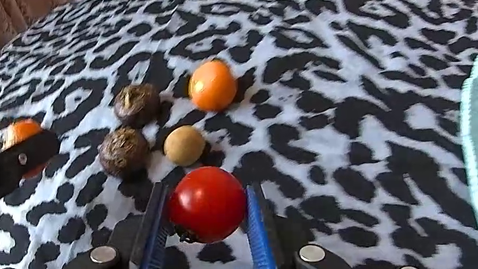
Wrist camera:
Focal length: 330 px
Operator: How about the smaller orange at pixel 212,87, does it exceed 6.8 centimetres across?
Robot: no
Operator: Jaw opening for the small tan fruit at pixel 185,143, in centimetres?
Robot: The width across the small tan fruit at pixel 185,143 works out to 2.6 centimetres.
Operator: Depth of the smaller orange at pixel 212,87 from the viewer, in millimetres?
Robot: From the viewpoint of this photo, the smaller orange at pixel 212,87 is 245 millimetres away.
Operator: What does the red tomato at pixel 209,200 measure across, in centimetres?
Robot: The red tomato at pixel 209,200 is roughly 2.7 centimetres across.
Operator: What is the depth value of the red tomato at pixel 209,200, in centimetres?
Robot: From where the picture was taken, the red tomato at pixel 209,200 is about 11.2 centimetres away.
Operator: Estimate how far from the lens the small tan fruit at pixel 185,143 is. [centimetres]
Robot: In this image, the depth of the small tan fruit at pixel 185,143 is roughly 21.8 centimetres.
